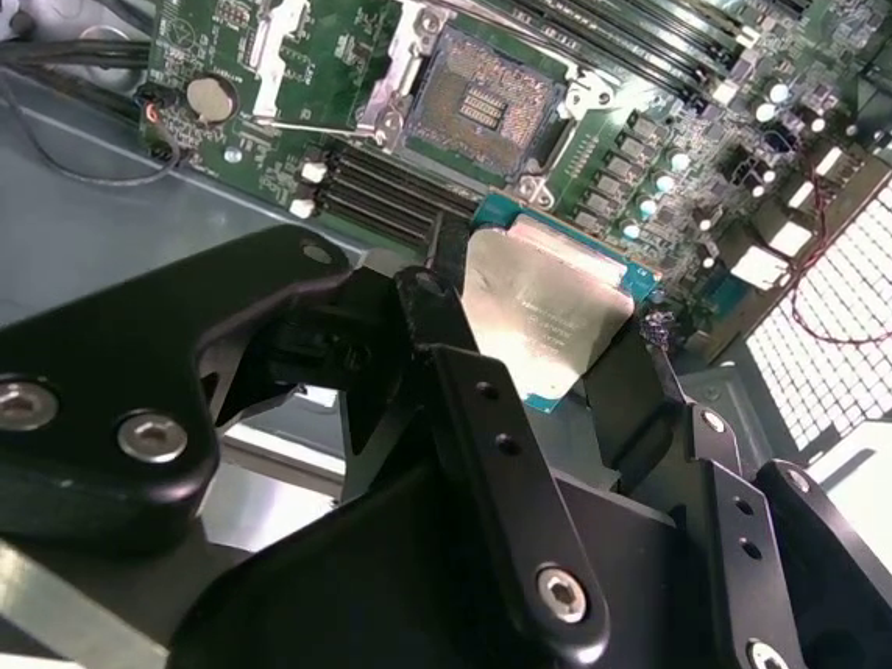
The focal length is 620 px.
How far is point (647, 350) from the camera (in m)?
0.133
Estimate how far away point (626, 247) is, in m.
0.320
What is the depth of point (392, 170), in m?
0.299
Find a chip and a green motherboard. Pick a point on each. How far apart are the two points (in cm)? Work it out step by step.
Chip: at (504, 102), depth ≈ 27.8 cm
Green motherboard: at (635, 97), depth ≈ 27.6 cm
Gap across the image ≈ 5.9 cm
Depth gap = 27.8 − 27.6 = 0.2 cm
Total distance = √(gap across the image² + depth gap²) = √(5.9² + 0.2²) = 5.9 cm
